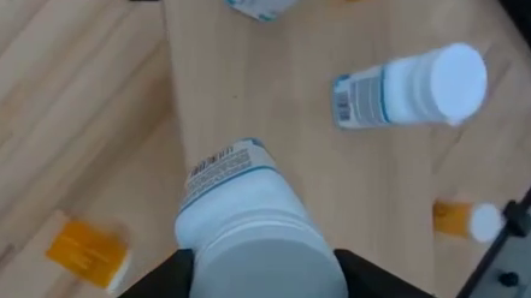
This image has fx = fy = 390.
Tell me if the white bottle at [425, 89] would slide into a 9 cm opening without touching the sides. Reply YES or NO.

YES

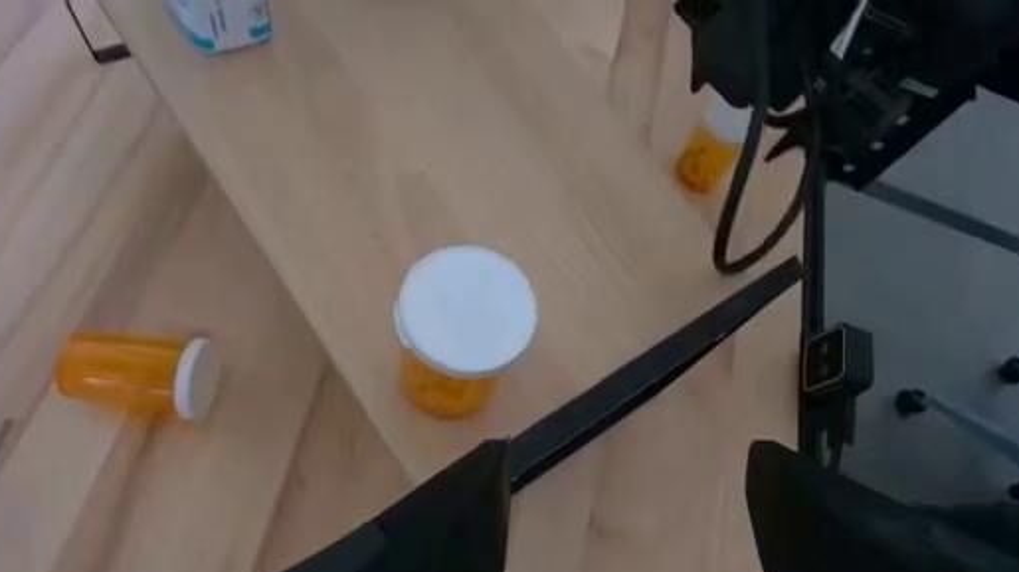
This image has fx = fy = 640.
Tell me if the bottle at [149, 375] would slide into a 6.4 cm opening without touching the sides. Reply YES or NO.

YES

